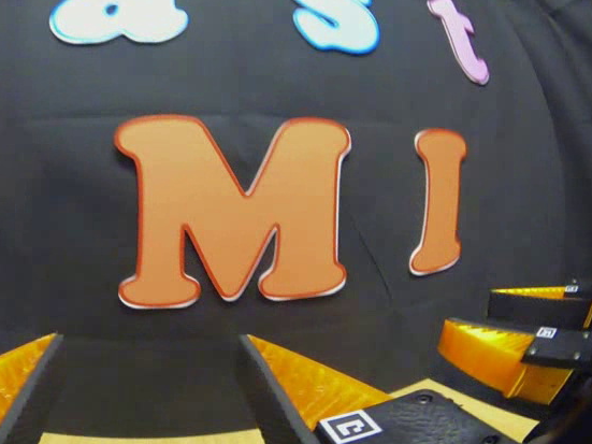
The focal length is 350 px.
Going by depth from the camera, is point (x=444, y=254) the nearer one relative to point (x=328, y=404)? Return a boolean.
False
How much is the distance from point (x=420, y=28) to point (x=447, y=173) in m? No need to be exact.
0.23
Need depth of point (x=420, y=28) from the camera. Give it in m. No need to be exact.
0.41
